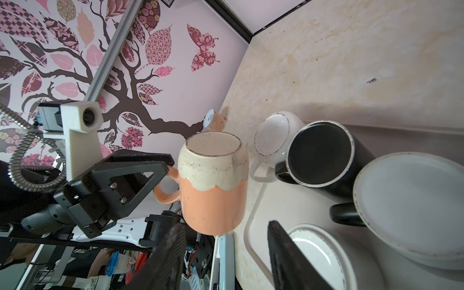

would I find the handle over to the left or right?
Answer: right
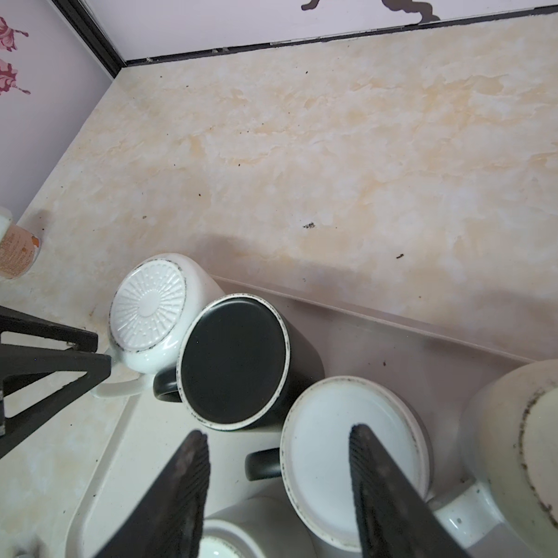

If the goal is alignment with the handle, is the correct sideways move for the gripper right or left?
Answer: right
